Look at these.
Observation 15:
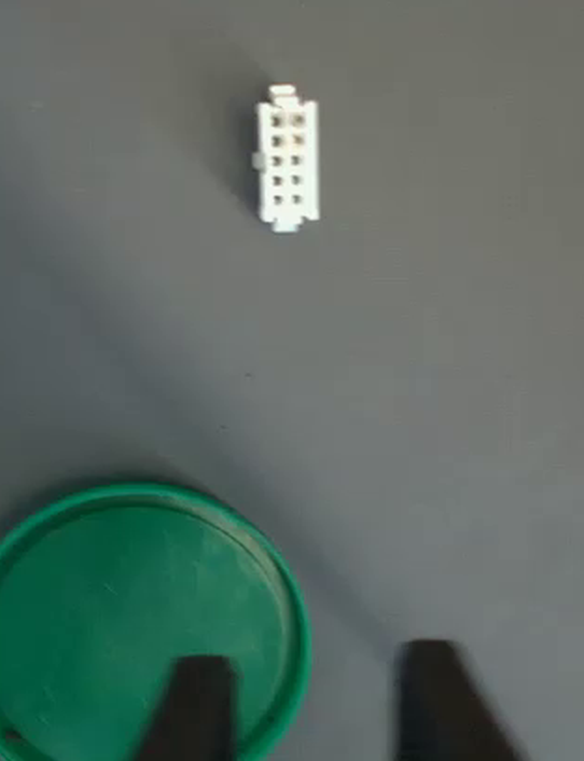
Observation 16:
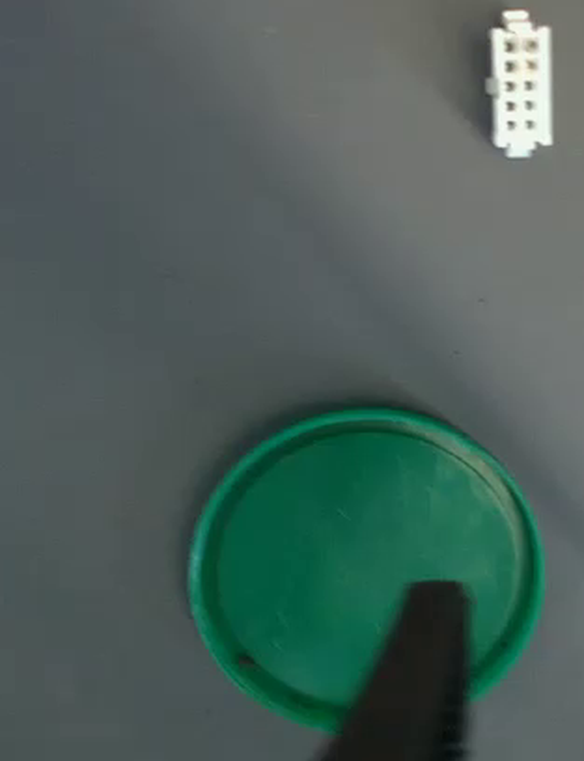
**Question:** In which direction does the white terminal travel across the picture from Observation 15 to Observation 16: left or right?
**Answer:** Right.

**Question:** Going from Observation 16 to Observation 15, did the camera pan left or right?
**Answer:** Right.

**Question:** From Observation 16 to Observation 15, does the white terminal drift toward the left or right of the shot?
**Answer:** Left.

